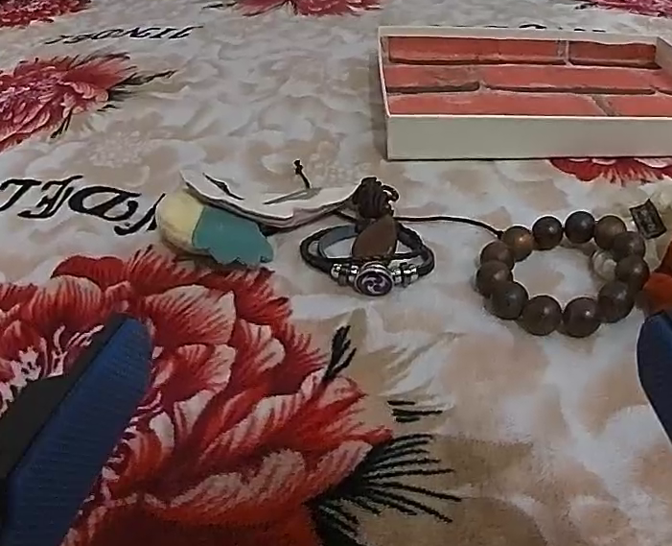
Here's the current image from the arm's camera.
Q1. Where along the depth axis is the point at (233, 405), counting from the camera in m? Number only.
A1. 0.243

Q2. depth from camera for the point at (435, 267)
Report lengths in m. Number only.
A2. 0.327

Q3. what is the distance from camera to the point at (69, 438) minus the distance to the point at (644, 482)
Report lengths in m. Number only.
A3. -0.106

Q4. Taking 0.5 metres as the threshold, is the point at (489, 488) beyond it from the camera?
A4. no

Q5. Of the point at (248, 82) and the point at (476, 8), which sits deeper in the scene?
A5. point at (476, 8)

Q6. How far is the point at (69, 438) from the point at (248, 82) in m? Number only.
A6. 0.528

